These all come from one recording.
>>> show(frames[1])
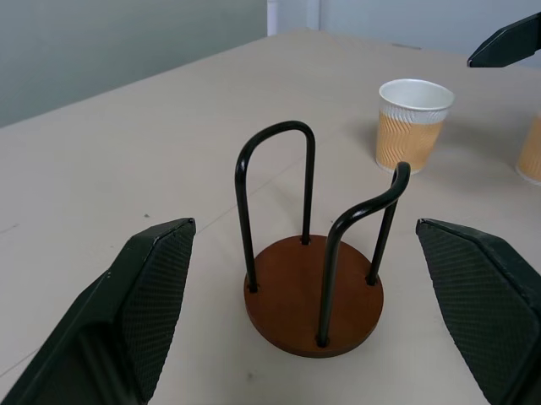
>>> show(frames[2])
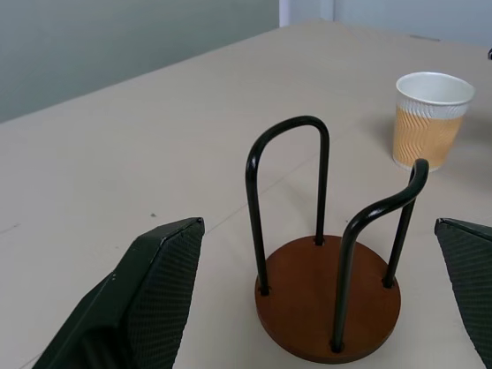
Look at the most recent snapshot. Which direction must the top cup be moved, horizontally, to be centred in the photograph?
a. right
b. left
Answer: b
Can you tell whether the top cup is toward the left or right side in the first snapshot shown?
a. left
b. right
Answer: b
